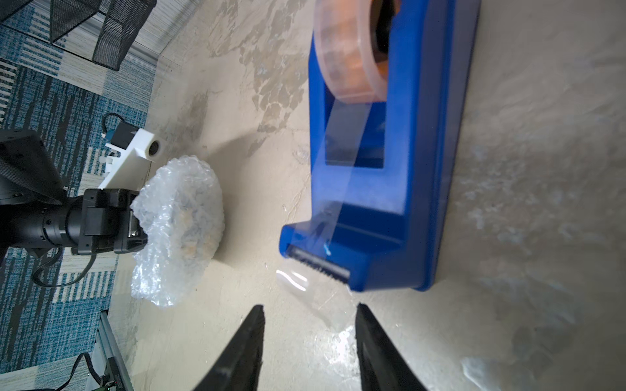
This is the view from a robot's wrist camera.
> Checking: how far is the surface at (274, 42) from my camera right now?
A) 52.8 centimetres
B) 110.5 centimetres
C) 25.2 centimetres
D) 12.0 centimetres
C)
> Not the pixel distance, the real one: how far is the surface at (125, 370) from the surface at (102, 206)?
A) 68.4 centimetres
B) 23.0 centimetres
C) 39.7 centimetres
C)
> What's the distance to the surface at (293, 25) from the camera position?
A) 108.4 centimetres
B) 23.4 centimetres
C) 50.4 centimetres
B)
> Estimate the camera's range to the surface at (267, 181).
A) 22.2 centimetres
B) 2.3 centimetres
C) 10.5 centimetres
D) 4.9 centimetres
A)
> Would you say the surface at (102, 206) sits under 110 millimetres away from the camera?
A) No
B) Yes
A)
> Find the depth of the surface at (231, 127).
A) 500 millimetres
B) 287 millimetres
B)
